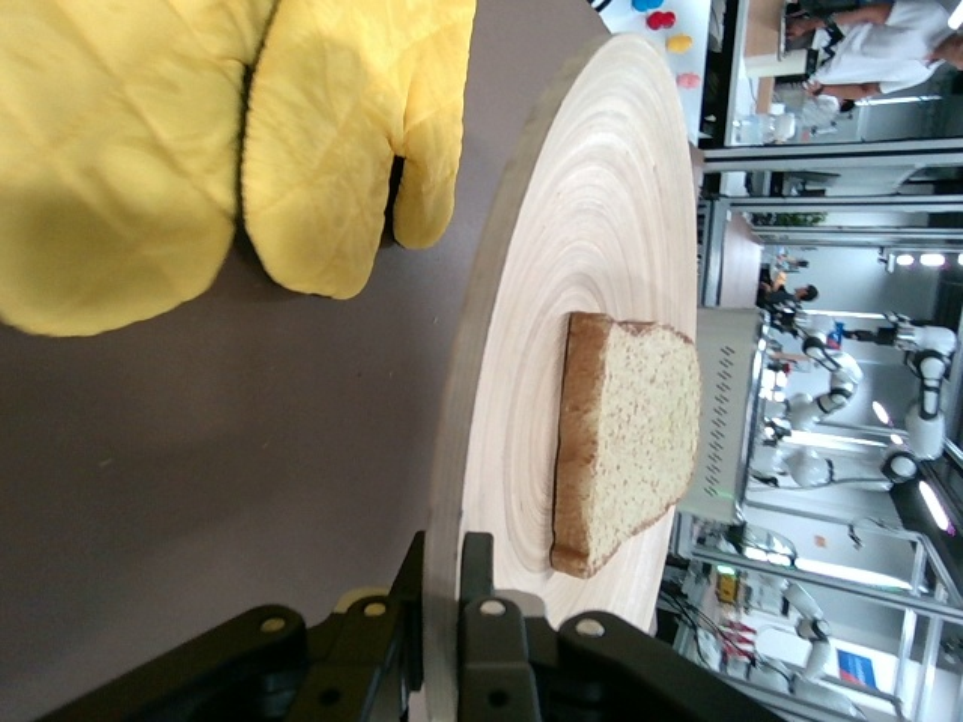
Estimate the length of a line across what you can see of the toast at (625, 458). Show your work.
True size ≈ 10.3 cm
Opposite edges: (617, 549), (638, 322)
Size in pixels = √((638 − 617)² + (549 − 322)²) = 228 px
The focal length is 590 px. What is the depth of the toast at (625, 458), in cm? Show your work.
Distance = focal length × true size ÷ size in pixels = 590 × 10.3 ÷ 228 = 26.7 cm
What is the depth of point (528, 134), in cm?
14.8
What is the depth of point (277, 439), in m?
0.254
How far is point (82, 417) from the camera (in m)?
0.180
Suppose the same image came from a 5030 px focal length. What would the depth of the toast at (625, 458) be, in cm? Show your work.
Distance = focal length × true size ÷ size in pixels = 5030 × 10.3 ÷ 228 = 227.2 cm
